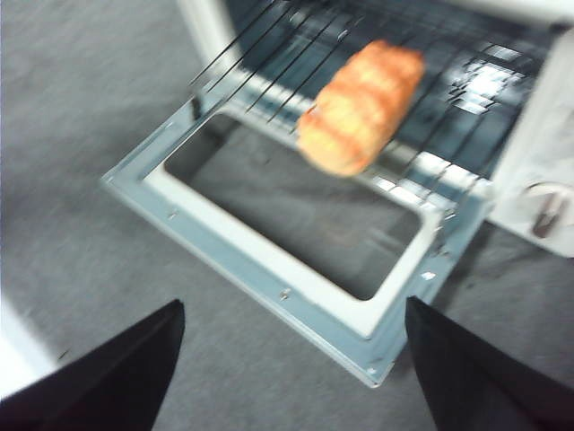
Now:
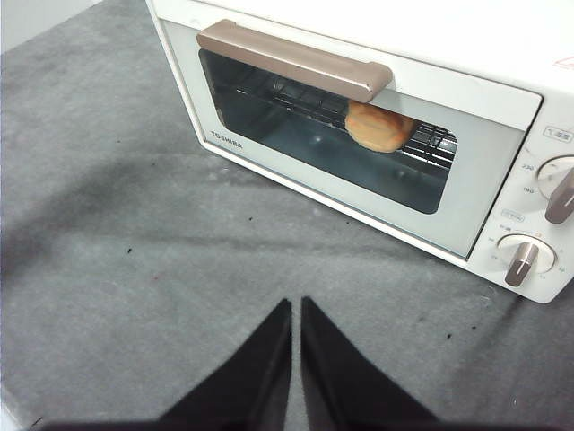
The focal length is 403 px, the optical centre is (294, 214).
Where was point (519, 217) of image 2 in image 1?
[550, 165]
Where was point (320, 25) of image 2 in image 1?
out of view
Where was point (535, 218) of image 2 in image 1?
[567, 167]
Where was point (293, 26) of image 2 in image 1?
out of view
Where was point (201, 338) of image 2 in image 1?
[218, 280]
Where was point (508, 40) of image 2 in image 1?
out of view
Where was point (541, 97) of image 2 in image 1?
out of view
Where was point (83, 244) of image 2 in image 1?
[102, 187]
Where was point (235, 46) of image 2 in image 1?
out of view
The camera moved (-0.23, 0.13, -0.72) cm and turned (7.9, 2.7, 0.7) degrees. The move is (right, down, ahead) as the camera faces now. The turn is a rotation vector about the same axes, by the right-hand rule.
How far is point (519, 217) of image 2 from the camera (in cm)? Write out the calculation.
In image 1: (550, 165)
Lens distortion: small
Without the rotation = (550, 165) rotated by (-7.9, -2.7, -0.7) degrees = (522, 219)
Shift in x = 522 - 519 = 3 px, too small to triangulate
Depth: about 25.7 cm
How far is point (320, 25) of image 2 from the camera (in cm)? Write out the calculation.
In image 1: out of view, so can't triangulate
Depth: about 24.6 cm
